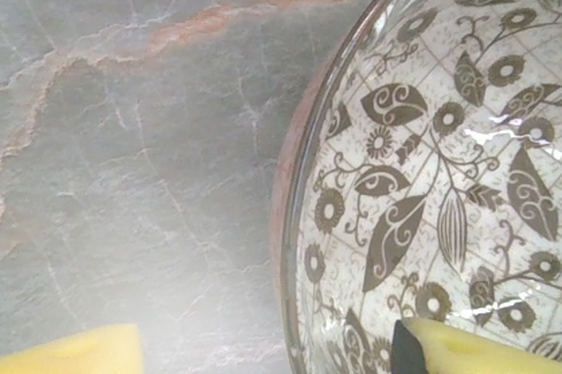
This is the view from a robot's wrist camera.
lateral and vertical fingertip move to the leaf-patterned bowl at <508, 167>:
Right by 2.5 inches, up by 0.3 inches
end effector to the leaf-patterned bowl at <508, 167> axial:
2.3 inches
